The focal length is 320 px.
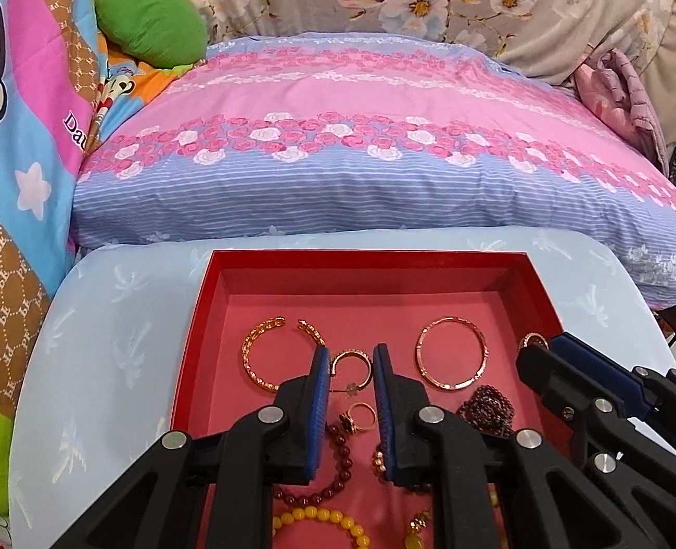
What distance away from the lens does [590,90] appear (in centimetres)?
69.2

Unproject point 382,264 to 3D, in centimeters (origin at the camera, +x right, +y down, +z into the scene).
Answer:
(3.2, -0.7, 22.8)

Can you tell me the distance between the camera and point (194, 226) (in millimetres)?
322

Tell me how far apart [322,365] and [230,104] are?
0.46 meters

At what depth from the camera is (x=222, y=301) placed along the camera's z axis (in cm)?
23.1

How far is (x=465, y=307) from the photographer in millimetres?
247

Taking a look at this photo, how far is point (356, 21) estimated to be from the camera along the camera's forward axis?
76.7cm

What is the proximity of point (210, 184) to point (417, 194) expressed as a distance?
0.711 ft

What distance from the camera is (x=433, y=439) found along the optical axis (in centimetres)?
7.0

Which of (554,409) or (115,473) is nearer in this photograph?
(554,409)

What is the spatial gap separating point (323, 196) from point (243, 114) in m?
0.20

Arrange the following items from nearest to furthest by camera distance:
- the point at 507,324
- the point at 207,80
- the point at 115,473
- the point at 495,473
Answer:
the point at 495,473, the point at 115,473, the point at 507,324, the point at 207,80

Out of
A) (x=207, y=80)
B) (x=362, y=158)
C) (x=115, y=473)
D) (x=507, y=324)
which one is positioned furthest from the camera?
(x=207, y=80)

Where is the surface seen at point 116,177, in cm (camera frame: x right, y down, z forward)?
(-26.2, -11.2, 29.9)

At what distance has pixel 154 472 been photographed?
55 millimetres

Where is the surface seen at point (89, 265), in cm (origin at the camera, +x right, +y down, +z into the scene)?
(-26.7, -0.9, 26.7)

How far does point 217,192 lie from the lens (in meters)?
0.31

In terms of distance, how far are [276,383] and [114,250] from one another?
236 mm

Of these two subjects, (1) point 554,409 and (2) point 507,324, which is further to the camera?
(2) point 507,324

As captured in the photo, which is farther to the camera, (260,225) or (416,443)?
(260,225)

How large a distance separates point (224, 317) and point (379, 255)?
0.12 m

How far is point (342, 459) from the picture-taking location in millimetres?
171

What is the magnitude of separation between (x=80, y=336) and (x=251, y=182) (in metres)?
0.23
